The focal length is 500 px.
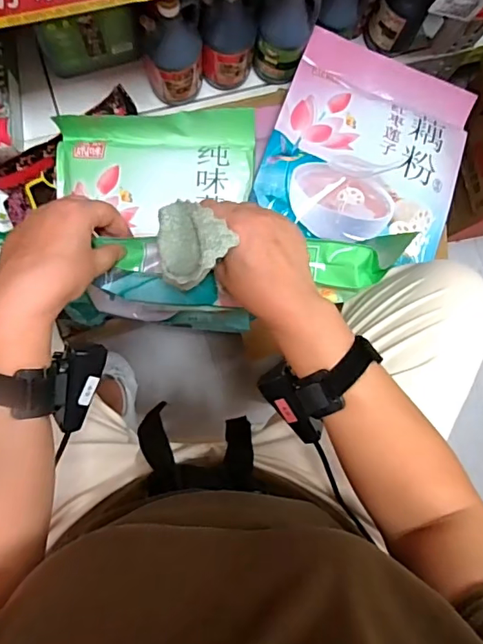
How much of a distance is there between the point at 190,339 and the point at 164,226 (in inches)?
21.97

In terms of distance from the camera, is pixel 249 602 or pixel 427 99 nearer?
pixel 249 602

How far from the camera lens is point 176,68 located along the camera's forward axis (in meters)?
0.73

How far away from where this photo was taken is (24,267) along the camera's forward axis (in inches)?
14.46

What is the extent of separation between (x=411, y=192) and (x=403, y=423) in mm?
435

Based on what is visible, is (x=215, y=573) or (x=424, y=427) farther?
(x=424, y=427)

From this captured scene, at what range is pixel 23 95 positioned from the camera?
823 millimetres

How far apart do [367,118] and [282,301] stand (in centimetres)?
45.4

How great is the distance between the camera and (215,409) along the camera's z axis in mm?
976

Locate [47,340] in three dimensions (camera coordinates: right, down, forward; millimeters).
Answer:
(-141, 13, 373)

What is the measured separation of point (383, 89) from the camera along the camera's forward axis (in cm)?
77.3

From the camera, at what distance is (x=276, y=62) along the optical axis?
76.8 centimetres

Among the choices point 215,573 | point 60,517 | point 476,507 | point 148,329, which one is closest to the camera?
point 215,573

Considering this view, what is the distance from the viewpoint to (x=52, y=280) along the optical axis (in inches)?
14.76

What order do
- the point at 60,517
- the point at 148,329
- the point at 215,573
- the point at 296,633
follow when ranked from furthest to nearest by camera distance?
the point at 148,329 > the point at 60,517 > the point at 215,573 > the point at 296,633

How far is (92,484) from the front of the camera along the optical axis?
0.51 meters

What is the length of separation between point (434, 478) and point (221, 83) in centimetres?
68.3

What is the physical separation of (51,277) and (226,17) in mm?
519

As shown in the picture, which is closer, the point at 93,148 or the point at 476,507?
the point at 476,507

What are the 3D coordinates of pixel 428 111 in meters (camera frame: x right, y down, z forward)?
(0.290, -0.326, 0.763)

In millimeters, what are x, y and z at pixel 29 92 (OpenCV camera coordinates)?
(-346, -376, 831)

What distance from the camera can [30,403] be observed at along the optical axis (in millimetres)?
361

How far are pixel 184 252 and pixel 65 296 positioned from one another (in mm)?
98
